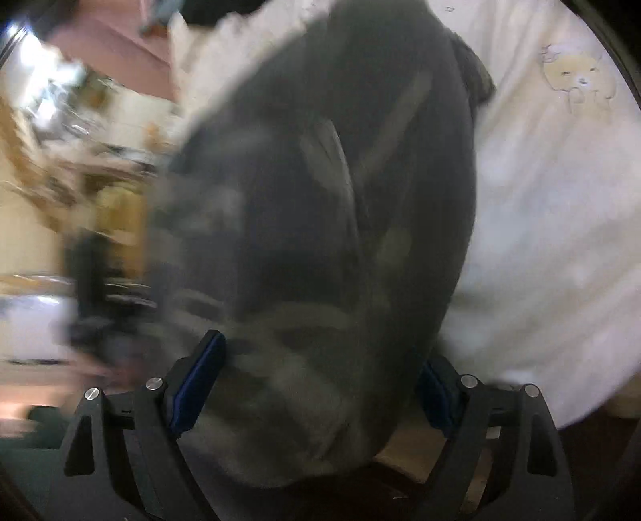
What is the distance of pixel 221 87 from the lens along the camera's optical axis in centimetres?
28.1

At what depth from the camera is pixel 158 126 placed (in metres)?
1.68

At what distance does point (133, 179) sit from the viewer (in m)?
1.20

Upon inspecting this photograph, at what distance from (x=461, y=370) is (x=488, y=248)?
0.05 meters

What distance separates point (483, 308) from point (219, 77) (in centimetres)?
43.7

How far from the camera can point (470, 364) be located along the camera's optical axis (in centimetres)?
7.5

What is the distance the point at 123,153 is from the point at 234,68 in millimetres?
2326

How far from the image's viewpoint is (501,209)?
0.07 metres

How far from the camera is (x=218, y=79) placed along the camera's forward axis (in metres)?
0.29

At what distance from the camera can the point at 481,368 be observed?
0.234 feet

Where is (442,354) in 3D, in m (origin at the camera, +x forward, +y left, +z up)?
(0.082, -0.051, -0.034)

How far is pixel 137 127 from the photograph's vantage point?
169.7cm

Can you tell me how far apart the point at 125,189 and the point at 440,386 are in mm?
2094

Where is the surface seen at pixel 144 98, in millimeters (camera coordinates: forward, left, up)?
(1663, 1737, 1750)

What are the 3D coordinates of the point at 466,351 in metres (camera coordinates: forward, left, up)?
(0.076, -0.059, -0.032)

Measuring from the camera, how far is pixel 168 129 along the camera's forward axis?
1.74 m

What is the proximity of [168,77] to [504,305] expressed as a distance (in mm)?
1058
